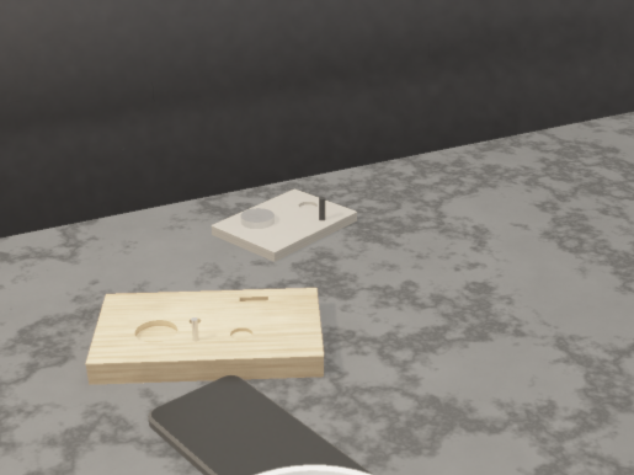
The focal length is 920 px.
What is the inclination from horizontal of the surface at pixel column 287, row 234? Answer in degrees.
0°
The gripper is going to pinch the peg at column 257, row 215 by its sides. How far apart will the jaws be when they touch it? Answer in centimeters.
2.9 cm
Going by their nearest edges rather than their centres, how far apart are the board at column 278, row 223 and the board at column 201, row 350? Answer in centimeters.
7.5 cm
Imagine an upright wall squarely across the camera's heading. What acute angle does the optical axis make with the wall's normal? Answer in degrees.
26°
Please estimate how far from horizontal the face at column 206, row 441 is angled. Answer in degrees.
0°
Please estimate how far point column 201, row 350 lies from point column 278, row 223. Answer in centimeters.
21.5 cm
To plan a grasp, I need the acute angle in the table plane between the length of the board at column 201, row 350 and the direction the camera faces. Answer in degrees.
87°
